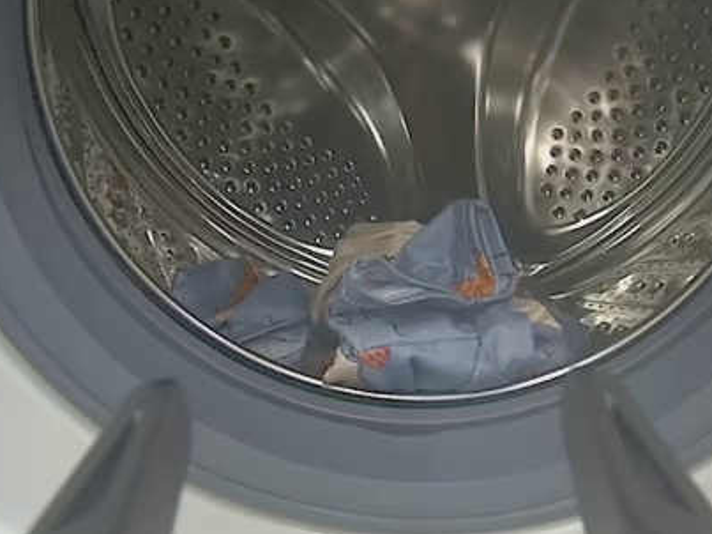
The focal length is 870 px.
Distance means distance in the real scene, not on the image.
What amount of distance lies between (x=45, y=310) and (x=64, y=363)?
0.023 meters

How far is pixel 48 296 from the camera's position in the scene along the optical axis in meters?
0.324

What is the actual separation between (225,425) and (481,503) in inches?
4.27

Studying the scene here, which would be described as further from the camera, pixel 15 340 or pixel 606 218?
pixel 606 218

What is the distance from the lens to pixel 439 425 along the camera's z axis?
0.364m

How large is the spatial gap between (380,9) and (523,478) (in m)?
0.390

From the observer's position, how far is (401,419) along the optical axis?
375 millimetres

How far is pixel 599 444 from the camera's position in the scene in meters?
0.088

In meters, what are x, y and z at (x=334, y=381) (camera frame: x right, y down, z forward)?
(-0.011, 0.053, 0.404)

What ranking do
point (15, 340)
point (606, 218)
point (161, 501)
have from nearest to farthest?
point (161, 501) < point (15, 340) < point (606, 218)

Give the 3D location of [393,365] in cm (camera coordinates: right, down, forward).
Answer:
(1.6, 4.6, 40.0)

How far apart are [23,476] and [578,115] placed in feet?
1.565

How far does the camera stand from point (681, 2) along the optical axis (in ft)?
2.052

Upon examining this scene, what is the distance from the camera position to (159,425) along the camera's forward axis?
0.323 feet

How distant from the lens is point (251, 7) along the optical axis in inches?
24.95

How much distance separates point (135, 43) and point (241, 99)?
8.5cm

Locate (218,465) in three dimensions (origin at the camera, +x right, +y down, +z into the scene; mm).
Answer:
(-56, 81, 354)

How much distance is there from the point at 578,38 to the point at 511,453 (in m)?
0.390

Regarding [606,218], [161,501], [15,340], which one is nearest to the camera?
[161,501]

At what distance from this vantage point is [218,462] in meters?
0.353

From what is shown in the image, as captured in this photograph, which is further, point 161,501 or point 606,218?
point 606,218

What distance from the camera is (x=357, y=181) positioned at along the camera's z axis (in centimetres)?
68.5
